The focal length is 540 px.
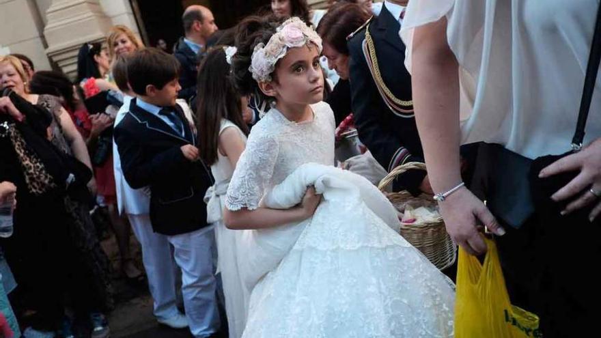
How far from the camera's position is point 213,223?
11.3 feet

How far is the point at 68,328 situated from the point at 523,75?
12.4ft

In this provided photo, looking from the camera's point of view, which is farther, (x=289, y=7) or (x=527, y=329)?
(x=289, y=7)

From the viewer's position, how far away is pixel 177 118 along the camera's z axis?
11.3ft

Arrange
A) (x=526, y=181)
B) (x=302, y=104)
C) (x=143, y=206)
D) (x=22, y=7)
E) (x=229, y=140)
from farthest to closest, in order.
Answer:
(x=22, y=7), (x=143, y=206), (x=229, y=140), (x=302, y=104), (x=526, y=181)

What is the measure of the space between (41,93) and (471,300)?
15.1 ft

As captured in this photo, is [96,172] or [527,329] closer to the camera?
[527,329]

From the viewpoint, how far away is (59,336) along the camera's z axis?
3.93 metres

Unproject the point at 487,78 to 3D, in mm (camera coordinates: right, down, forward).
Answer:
(444, -214, 1271)

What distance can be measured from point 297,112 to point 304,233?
21.0 inches

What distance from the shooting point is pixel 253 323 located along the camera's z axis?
1.90 metres

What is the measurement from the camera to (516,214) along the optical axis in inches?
48.8

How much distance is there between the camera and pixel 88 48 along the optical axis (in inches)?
234

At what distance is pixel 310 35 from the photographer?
2.14 m

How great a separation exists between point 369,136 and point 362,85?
0.22 meters

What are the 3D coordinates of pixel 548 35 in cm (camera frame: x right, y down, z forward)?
(53, -28, 114)

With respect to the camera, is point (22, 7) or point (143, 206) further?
point (22, 7)

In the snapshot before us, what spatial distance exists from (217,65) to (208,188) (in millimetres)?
859

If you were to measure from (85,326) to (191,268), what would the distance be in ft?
4.04

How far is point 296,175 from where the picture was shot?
6.72ft

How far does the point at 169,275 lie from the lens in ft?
13.0

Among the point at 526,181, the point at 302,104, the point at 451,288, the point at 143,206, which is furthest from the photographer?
the point at 143,206

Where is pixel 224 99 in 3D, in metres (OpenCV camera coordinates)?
(-0.41, -0.37, 2.87)
